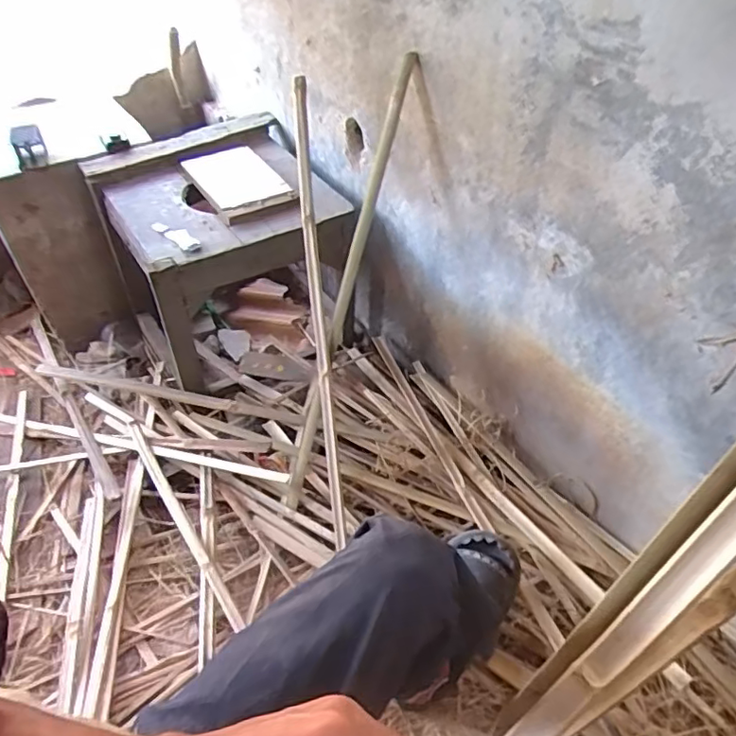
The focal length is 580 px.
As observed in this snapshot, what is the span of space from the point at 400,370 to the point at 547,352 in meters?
0.427

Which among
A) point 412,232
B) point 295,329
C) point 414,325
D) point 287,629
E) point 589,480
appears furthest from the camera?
point 295,329

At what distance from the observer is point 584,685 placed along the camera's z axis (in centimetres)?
62.4

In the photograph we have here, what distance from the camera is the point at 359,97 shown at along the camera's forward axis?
105.1cm

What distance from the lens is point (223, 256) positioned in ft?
3.336

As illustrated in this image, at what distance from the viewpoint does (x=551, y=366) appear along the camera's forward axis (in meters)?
0.962

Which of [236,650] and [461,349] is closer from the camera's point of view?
[236,650]

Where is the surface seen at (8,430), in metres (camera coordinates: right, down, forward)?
(-0.748, 0.131, 1.203)

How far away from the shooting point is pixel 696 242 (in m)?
0.662

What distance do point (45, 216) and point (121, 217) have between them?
20.1 cm

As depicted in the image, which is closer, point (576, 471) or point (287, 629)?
point (287, 629)

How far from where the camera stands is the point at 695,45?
22.64 inches

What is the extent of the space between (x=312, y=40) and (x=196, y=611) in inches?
40.25

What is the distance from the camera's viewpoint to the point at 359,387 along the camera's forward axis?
4.091 ft

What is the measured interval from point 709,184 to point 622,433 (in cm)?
40.2

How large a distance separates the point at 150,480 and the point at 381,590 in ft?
2.503

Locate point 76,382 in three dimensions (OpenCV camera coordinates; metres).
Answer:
(-0.631, 0.032, 1.250)

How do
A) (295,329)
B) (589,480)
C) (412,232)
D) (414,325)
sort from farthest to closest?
(295,329) → (414,325) → (412,232) → (589,480)

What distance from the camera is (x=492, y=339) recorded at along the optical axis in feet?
3.469

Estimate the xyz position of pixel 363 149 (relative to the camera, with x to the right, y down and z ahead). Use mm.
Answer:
(-8, -415, 1100)

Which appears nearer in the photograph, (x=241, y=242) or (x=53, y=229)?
(x=241, y=242)

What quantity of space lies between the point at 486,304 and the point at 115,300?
834 mm

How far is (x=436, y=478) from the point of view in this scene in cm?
109.6
